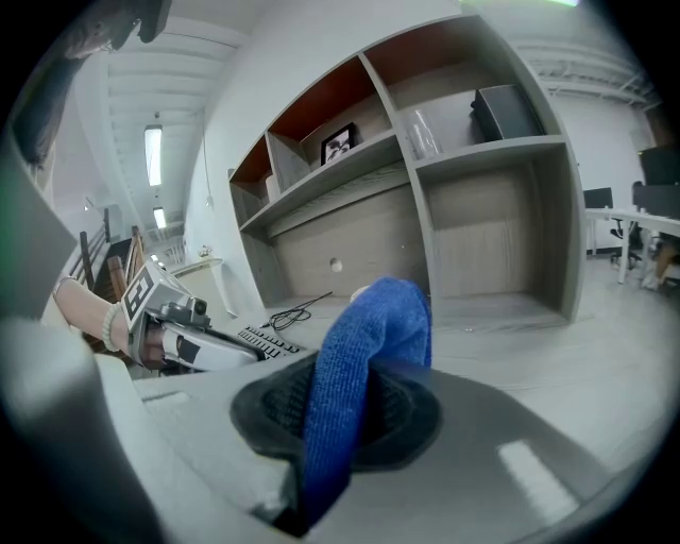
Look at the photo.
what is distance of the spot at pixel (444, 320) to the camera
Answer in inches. I'd say 10.6 inches.
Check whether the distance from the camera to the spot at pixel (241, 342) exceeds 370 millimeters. no
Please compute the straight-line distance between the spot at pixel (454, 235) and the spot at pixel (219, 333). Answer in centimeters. It's about 45.8 centimeters.
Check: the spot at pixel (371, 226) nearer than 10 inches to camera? no
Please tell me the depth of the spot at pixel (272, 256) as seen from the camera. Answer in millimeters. Looks like 678 millimeters.
